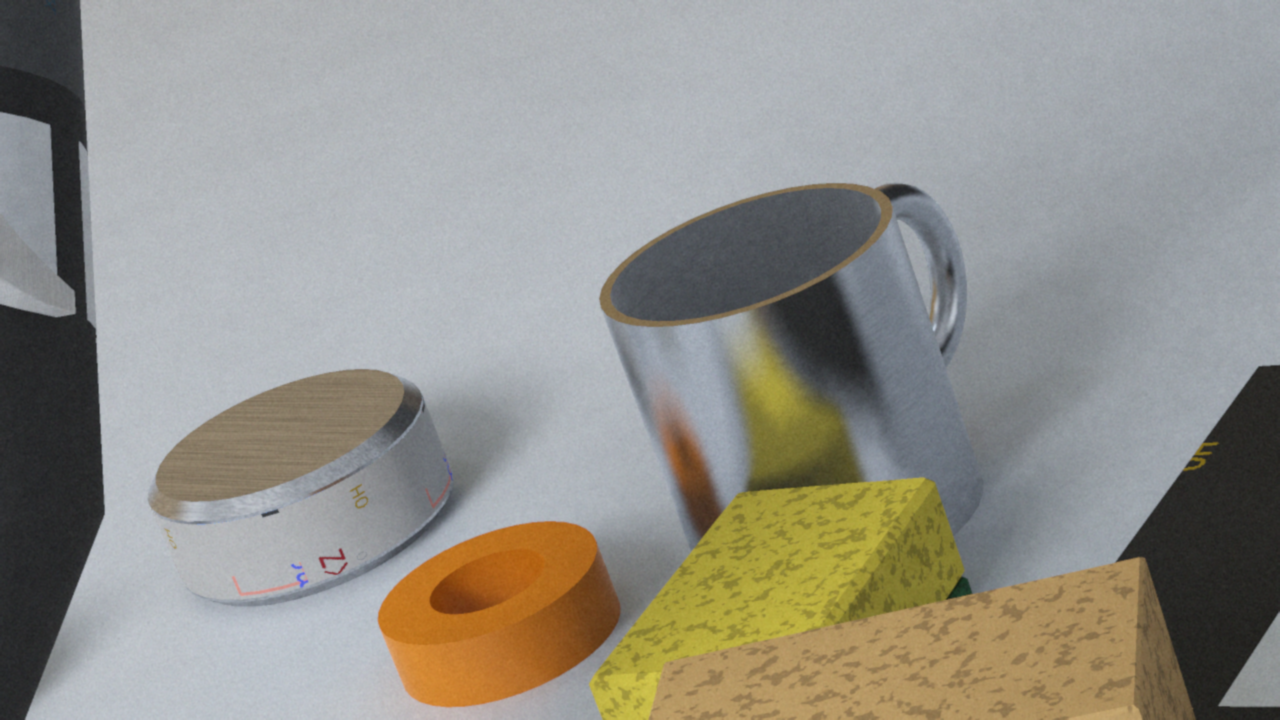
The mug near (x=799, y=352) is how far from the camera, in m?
I'd say 0.837 meters.

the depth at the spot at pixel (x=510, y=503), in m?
Estimated at 0.981 meters.

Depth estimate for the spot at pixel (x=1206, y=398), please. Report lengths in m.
It's about 0.893 meters away.

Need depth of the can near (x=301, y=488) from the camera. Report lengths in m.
0.955 meters, roughly.

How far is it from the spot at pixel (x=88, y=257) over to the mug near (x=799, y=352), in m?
Close to 0.220 meters.

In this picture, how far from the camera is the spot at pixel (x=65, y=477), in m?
Roughly 0.651 meters from the viewpoint.

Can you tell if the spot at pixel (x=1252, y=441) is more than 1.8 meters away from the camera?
Nope.

